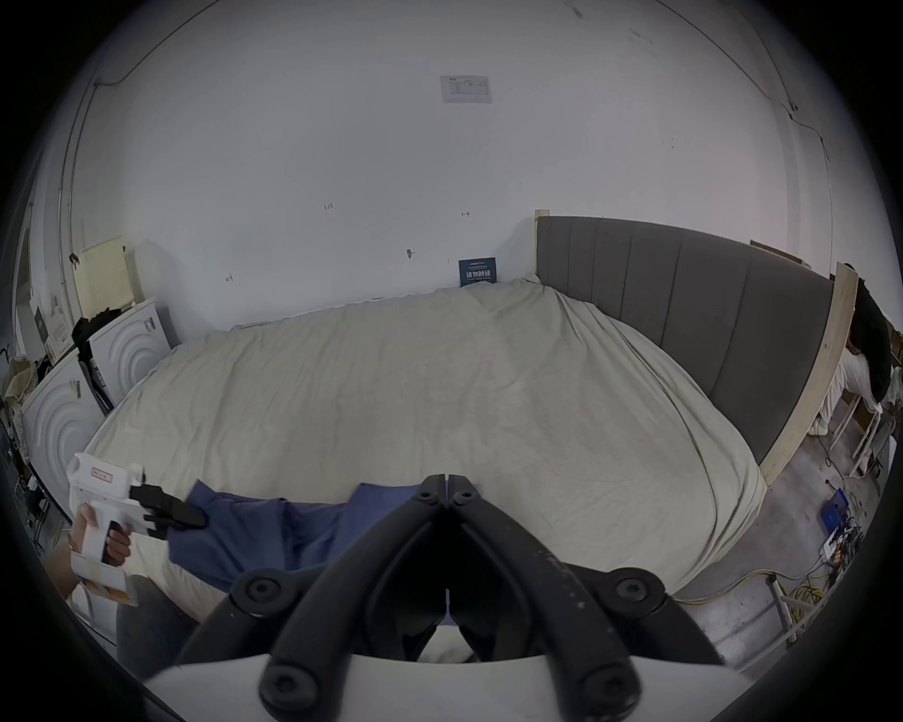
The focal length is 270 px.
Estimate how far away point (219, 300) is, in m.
1.059
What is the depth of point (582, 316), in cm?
65.9
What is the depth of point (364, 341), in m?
0.719
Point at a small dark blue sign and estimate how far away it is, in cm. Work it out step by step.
Location: (474, 269)
Endpoints: (459, 273), (496, 269)
Size in pixels = sqrt((496 - 459)^2 + (273 - 269)^2) = 37 px
True size ≈ 17.3 cm
Depth = focal length * true size / size in pixels = 270 * 17.3 / 37 = 126.2 cm
